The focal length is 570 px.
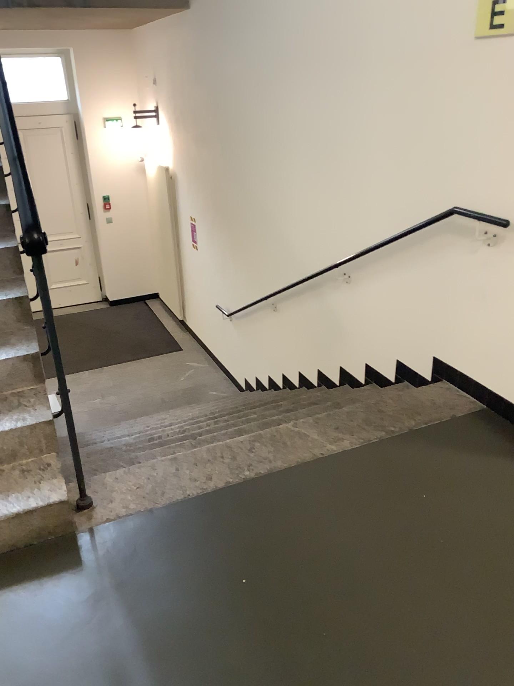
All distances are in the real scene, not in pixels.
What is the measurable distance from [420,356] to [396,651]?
1783 millimetres

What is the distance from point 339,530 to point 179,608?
62 cm

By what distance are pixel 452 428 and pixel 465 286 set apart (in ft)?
2.20

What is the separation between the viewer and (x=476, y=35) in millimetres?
2326

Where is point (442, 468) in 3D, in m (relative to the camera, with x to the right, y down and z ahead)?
(0.75, 0.54, 2.30)

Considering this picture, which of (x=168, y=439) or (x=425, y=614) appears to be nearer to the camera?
(x=425, y=614)

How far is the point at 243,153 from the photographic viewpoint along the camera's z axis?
4.75 meters

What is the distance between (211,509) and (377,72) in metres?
2.34

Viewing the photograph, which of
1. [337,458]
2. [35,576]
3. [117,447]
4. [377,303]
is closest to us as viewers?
[35,576]

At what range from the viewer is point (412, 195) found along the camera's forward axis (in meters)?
2.91

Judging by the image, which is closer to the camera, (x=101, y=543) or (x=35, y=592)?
(x=35, y=592)

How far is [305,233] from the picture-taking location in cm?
403

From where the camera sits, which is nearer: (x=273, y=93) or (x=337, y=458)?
(x=337, y=458)

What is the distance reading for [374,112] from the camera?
305cm

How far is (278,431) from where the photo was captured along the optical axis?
2.65 m

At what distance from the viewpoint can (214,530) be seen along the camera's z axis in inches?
79.4

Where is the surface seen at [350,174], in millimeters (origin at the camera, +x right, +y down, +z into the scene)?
(563, -957, 3369)

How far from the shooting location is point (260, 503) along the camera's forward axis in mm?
2146

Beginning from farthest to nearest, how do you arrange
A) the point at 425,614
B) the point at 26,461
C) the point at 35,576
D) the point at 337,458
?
the point at 337,458
the point at 26,461
the point at 35,576
the point at 425,614

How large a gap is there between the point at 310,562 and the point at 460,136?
1.90 meters

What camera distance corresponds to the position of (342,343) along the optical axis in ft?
12.7

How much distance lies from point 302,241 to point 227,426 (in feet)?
5.27

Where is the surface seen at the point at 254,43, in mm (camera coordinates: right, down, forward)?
(-11, -2185, 4242)
